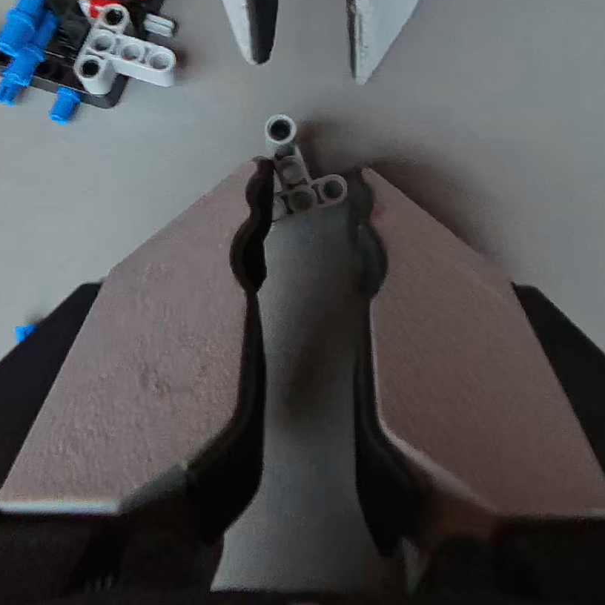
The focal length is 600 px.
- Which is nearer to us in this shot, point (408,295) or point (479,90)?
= point (408,295)
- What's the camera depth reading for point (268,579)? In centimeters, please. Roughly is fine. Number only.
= 15
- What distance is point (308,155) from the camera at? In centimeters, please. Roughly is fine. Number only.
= 16
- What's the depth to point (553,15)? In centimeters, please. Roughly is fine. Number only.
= 17
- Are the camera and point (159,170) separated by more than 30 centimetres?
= No
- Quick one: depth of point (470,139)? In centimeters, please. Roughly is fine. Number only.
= 16
